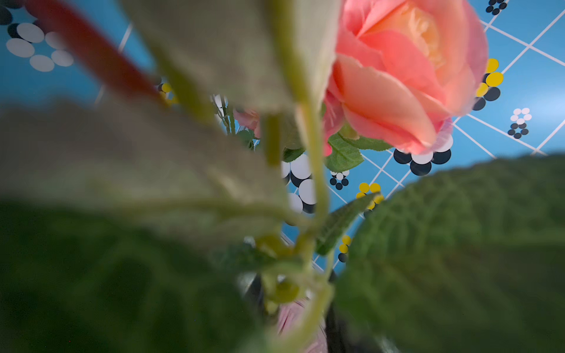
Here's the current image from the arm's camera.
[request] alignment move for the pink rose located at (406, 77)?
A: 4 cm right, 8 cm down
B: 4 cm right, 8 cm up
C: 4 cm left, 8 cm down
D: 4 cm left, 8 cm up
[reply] B
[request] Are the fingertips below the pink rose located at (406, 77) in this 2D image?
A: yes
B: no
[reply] A
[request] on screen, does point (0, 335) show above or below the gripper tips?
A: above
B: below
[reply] B
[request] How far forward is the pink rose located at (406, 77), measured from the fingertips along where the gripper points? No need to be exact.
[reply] 1 cm.
